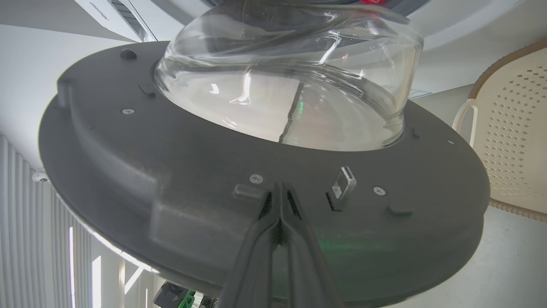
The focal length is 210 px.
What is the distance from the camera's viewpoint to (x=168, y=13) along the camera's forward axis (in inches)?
11.79

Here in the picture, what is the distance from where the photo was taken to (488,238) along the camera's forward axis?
0.45m

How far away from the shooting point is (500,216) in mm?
433

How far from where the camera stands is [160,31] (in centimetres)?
34.9
